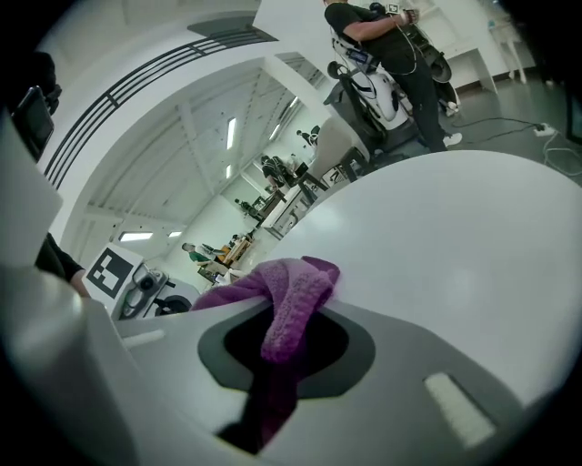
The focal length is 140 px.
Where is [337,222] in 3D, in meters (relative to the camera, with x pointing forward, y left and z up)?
(0.203, -0.073, 0.008)

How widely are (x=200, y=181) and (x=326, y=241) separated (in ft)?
17.120

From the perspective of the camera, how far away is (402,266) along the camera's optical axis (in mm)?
90

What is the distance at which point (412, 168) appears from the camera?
0.425 ft

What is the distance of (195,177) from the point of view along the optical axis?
3639mm

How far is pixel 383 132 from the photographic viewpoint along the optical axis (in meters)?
0.947

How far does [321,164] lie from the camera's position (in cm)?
94.0

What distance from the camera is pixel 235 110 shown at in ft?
8.681

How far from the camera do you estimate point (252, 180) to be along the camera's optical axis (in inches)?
204.74

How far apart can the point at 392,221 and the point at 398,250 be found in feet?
0.118

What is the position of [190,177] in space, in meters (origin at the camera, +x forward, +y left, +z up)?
(3.352, 2.893, 1.480)

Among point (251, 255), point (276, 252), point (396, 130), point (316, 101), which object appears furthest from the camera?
point (251, 255)

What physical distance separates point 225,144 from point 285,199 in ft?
11.643

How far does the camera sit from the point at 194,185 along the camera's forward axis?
3860mm

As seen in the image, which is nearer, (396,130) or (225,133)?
(396,130)

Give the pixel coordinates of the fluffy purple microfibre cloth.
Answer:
(296, 278)

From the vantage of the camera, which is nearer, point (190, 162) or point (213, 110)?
point (213, 110)

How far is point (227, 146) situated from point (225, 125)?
2.018ft
